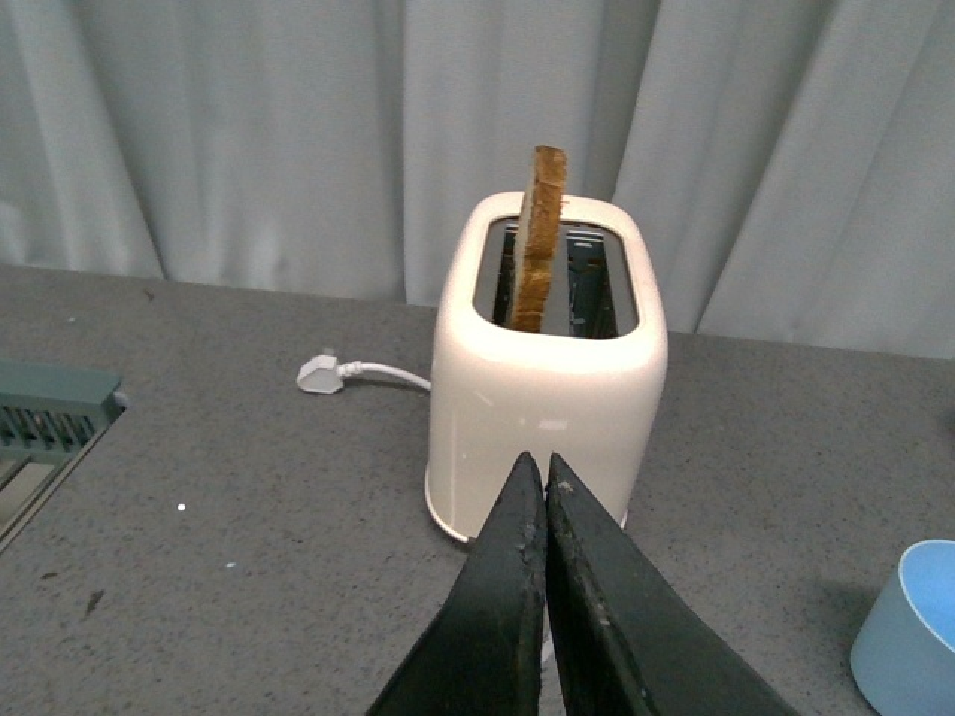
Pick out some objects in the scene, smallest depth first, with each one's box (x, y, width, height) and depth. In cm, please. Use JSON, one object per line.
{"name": "bread slice", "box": [506, 146, 61, 187], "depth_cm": 27.8}
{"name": "light blue cup", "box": [851, 540, 104, 176], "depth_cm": 29.0}
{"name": "white toaster", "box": [425, 192, 242, 349], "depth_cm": 29.6}
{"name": "gray-green dish rack", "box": [0, 359, 122, 191], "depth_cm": 48.5}
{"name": "white curtain", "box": [0, 0, 955, 358], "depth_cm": 49.1}
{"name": "white power plug", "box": [297, 349, 134, 46], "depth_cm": 50.1}

